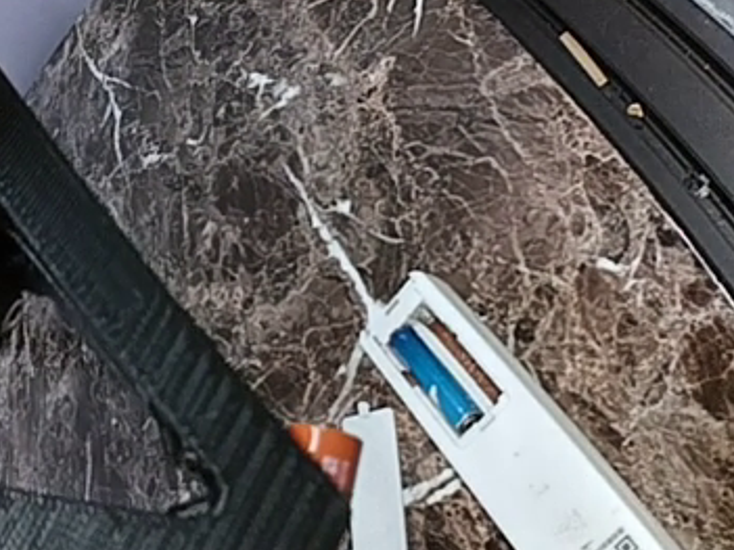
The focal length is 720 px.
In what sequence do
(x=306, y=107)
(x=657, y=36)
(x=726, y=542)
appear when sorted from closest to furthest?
(x=726, y=542) < (x=657, y=36) < (x=306, y=107)

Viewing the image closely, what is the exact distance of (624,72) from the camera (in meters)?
0.241

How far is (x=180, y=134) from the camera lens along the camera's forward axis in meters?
0.399

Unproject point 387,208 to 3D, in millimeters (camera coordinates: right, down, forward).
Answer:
(9, -27, 293)

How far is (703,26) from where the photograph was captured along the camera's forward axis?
22.4cm

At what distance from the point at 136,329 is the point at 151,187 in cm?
35.1

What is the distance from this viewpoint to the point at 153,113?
423mm

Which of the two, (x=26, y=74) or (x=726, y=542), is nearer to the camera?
(x=726, y=542)

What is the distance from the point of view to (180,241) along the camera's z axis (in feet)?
1.229

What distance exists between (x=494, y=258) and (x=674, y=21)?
4.32 inches

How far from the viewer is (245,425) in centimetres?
7.6

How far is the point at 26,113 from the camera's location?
0.076 m

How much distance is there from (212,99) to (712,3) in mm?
269

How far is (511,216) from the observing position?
25.8 centimetres

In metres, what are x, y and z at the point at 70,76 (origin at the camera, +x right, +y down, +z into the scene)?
(-0.233, -0.160, 0.521)

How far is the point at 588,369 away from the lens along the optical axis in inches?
8.91

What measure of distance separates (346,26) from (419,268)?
13.4 centimetres

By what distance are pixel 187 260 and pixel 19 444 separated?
0.646ft

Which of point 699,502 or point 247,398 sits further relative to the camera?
point 699,502

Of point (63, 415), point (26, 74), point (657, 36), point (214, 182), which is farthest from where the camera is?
point (26, 74)

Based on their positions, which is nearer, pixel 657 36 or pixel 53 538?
pixel 53 538

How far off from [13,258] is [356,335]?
20.1 cm

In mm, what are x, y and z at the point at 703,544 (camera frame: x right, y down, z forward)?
(102, 79, 189)
